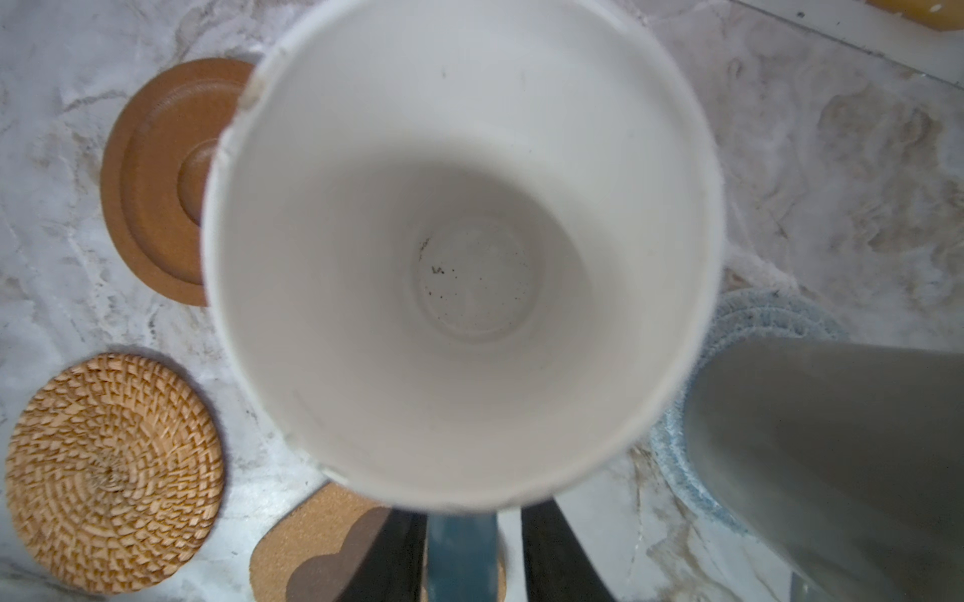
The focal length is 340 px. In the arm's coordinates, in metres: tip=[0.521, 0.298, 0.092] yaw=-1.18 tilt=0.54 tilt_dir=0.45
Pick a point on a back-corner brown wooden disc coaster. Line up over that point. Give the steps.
Back-corner brown wooden disc coaster: at (168, 126)
Spot straight below the gripper: (476, 491)
Gap right in the image ≈ -0.148 m
Gap up in the image ≈ 0.131 m
Image right, in the arm's axes = (cos(yaw), sin(yaw)) = (cos(-1.18), sin(-1.18)) = (0.381, -0.925)
Image up, in the arm's axes = (-sin(yaw), cos(yaw)) = (0.925, 0.381)
Move = gap right * image right + gap up * image up = -0.148 * (0.381, -0.925) + 0.131 * (0.925, 0.381) = (0.065, 0.187) m
New position = tip + move = (0.521, 0.298) + (0.065, 0.187) = (0.586, 0.485) m
Distance to move = sqrt(0.065^2 + 0.187^2) = 0.198 m
Lined up to begin with (within 0.02 m)? 0.198 >= 0.02, so no
